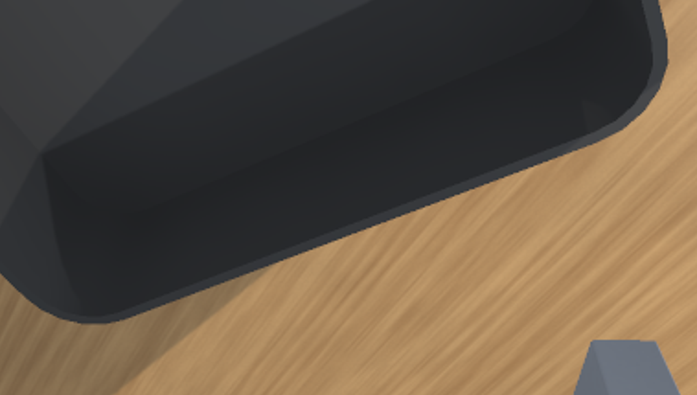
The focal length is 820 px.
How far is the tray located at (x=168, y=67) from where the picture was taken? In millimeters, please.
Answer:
206
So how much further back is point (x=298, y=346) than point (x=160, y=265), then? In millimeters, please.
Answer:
66
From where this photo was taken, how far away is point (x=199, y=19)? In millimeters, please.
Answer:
198
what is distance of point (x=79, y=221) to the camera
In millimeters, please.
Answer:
223
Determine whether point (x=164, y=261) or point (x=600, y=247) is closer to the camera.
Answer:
point (x=164, y=261)
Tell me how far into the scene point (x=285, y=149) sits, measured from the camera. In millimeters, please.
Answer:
221
